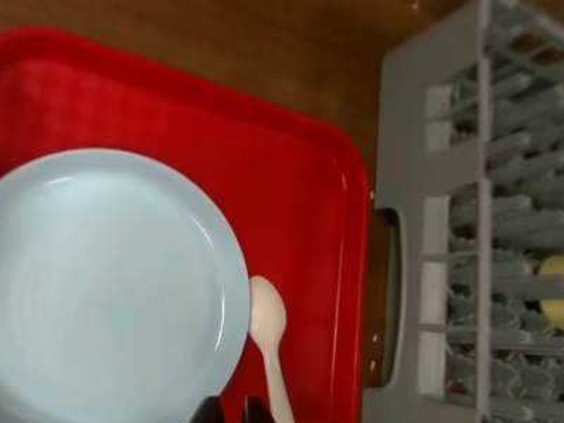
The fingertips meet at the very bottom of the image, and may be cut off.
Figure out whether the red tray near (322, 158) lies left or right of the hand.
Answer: Right.
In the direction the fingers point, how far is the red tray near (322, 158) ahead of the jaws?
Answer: It's 12.2 in.
